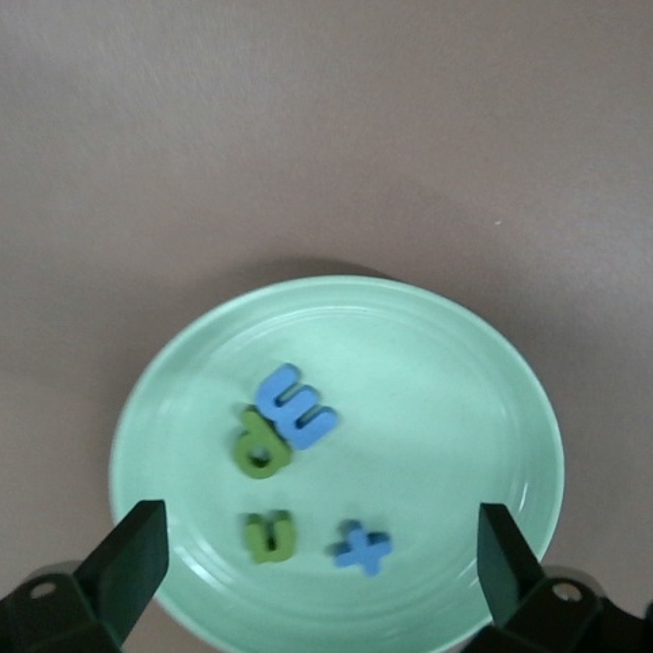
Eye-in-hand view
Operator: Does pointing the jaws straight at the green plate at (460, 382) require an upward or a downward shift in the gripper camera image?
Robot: Up.
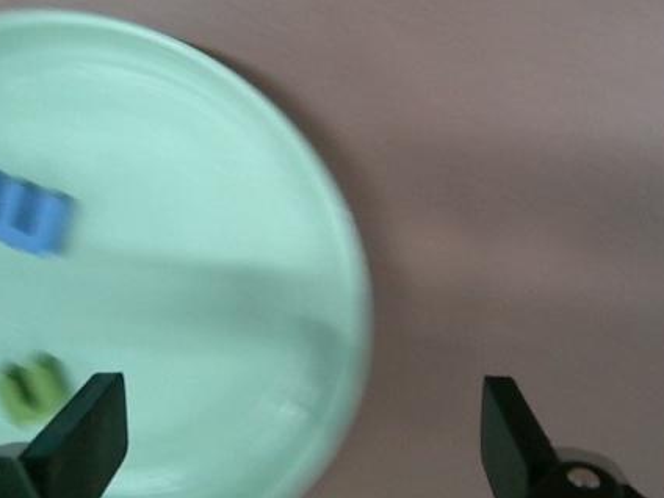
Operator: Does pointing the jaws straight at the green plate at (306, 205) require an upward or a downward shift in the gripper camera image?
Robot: Up.
